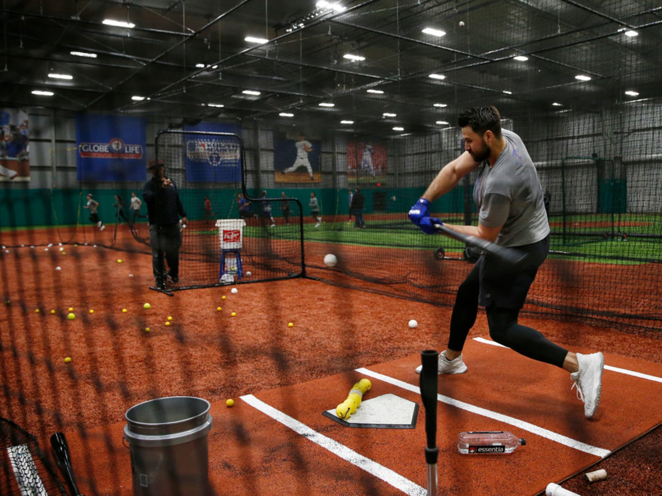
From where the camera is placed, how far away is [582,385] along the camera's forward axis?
2934 mm

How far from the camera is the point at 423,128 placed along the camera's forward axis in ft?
90.7

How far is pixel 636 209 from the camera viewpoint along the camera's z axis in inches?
632

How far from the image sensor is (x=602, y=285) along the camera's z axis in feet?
25.0

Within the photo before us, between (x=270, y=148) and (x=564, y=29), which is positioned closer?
(x=564, y=29)

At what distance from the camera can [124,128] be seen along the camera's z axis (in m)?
15.2

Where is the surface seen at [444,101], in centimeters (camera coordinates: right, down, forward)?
(565, -732, 2536)

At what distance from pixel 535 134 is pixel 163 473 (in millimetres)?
22721

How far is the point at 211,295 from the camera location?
7.57 meters

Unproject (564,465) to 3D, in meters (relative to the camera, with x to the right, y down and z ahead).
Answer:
(1.13, 1.06, 2.48)

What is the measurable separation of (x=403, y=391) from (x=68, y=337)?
145 inches

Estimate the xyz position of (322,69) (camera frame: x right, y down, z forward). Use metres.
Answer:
(-0.34, -7.11, 20.20)

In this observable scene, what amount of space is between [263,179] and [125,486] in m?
22.1

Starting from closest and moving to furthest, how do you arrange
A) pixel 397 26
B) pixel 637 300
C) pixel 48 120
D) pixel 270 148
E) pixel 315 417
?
pixel 315 417, pixel 637 300, pixel 48 120, pixel 397 26, pixel 270 148

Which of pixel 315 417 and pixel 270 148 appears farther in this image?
pixel 270 148

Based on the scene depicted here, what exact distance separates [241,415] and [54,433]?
3.49 feet

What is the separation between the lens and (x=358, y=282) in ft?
27.8

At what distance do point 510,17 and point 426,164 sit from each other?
5618 millimetres

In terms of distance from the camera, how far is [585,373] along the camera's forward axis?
9.59 ft

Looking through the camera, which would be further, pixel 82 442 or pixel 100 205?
pixel 100 205

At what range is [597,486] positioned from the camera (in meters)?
2.31

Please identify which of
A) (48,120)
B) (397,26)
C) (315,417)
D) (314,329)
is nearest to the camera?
(315,417)

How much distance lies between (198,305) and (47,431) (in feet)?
12.4
